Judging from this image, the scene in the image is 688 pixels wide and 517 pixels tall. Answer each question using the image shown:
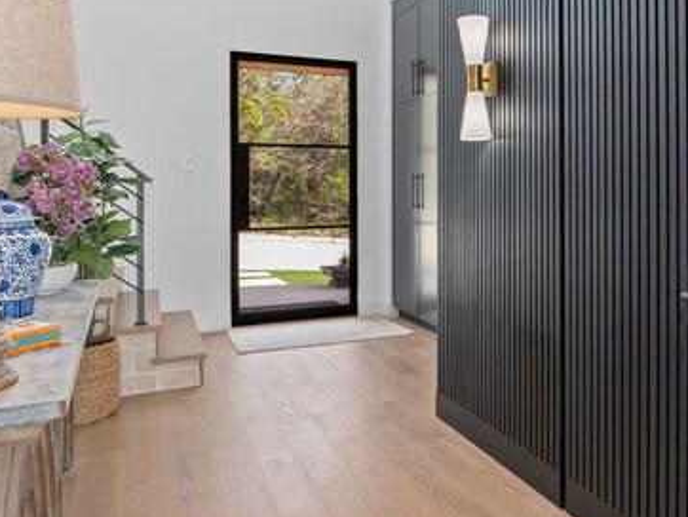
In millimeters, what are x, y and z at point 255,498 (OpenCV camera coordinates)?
(-312, 893, 2561)

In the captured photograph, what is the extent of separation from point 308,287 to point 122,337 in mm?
2227

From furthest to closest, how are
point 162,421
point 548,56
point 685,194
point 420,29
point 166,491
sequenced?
point 420,29
point 162,421
point 166,491
point 548,56
point 685,194

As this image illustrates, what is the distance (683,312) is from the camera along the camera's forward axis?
67.0 inches

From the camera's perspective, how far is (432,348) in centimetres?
471

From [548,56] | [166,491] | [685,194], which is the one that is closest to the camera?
[685,194]

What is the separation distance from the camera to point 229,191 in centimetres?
547

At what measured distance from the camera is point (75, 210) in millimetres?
2768

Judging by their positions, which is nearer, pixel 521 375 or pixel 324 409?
pixel 521 375

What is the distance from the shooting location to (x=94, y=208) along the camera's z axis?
115 inches

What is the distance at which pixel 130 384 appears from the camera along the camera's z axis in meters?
3.92

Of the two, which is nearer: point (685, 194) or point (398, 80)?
point (685, 194)

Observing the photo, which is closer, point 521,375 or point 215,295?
point 521,375

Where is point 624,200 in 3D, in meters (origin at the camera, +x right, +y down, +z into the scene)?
(0.90, -0.18, 1.92)

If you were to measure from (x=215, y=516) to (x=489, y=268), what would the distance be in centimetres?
143

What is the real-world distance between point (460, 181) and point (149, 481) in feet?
6.03

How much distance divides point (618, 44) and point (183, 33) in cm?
415

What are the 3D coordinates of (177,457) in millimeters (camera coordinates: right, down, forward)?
(-697, 850, 3003)

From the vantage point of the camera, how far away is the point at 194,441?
3164 mm

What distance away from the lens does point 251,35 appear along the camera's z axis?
5.43 m

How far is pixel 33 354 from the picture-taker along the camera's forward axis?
1.57 metres

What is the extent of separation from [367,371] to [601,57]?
8.81 ft

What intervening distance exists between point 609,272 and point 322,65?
4.20 meters
